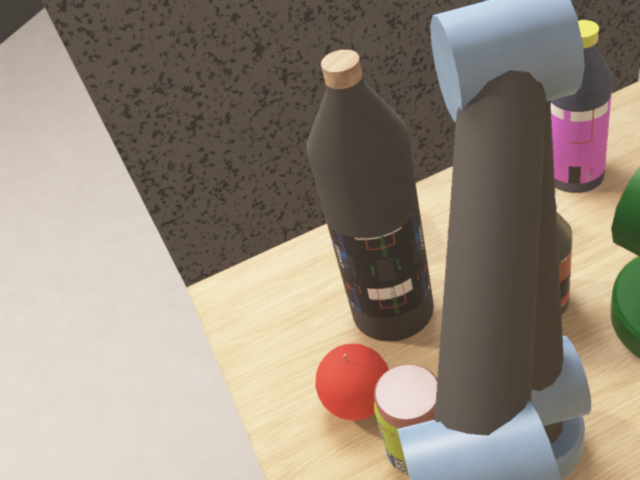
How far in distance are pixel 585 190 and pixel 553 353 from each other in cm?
36.3

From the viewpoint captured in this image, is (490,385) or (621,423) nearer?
(490,385)

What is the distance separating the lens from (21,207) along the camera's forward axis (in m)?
2.559

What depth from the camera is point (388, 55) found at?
1.037 meters

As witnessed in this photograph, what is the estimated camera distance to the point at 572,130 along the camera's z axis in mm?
809

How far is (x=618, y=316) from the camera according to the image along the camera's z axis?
0.708 m

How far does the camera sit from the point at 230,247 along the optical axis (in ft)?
3.730

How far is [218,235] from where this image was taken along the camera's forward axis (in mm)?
1113

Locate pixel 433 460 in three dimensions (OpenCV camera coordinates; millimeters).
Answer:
(56, 109, 373)

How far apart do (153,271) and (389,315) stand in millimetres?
1567

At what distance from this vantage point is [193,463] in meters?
1.745

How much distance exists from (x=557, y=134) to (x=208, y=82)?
427 millimetres

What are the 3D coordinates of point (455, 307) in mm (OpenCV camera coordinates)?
(72, 36, 400)

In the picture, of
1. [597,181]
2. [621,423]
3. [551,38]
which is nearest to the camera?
[551,38]

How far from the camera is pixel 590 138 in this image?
0.814 metres

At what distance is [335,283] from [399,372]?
0.228m

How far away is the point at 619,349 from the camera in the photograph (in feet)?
2.361

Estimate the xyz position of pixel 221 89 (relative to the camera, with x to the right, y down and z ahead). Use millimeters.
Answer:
(-126, -192, 966)

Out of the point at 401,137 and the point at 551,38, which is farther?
the point at 401,137

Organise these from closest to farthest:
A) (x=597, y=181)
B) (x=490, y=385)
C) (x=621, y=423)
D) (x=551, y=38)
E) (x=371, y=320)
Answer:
(x=490, y=385)
(x=551, y=38)
(x=621, y=423)
(x=371, y=320)
(x=597, y=181)

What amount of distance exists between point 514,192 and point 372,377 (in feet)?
1.068

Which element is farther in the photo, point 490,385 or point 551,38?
point 551,38

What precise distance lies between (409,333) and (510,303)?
0.388 metres
